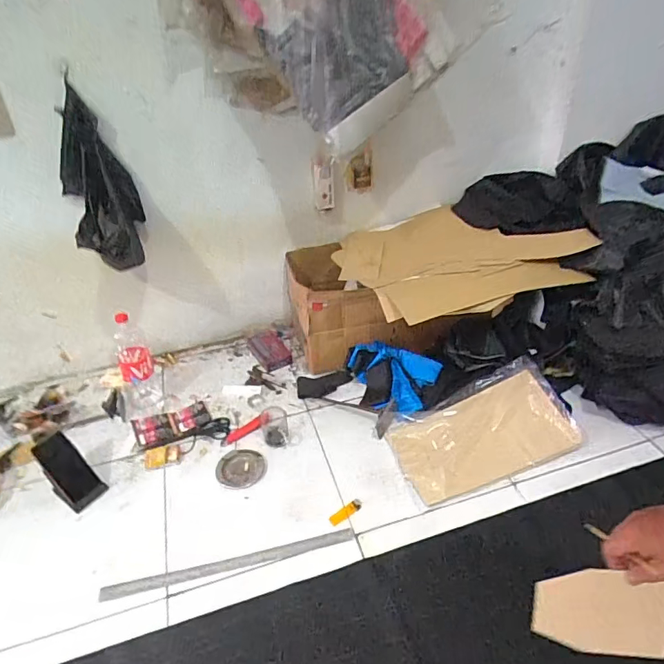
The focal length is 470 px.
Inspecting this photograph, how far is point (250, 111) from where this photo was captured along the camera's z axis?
1.15 m

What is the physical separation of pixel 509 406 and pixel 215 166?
3.479ft

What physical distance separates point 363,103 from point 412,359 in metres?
0.70

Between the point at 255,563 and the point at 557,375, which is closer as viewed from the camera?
the point at 255,563

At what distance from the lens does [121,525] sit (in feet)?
3.41

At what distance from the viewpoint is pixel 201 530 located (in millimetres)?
1028

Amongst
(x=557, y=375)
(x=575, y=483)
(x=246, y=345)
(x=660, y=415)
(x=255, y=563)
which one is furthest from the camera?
(x=246, y=345)

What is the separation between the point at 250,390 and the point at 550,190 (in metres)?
1.18

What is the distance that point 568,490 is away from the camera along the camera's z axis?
3.584 ft

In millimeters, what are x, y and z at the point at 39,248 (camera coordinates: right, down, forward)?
(-764, -217, 1219)

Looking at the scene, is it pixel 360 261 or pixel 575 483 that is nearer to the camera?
pixel 575 483

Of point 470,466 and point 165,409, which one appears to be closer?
point 470,466

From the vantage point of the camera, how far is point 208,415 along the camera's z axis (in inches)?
51.85

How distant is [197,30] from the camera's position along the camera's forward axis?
3.241 ft

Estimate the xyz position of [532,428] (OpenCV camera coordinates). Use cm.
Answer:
(52.0, 25.2, 121.0)

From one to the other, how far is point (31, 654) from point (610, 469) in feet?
4.22

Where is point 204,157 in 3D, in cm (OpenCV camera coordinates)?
(-36.3, -49.8, 132.8)

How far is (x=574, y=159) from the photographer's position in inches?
62.35

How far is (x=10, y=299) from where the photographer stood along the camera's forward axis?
4.228 feet

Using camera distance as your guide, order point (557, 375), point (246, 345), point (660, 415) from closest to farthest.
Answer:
point (660, 415) < point (557, 375) < point (246, 345)

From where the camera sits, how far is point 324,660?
866mm

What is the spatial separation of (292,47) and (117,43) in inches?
15.49

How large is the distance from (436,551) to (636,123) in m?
1.58
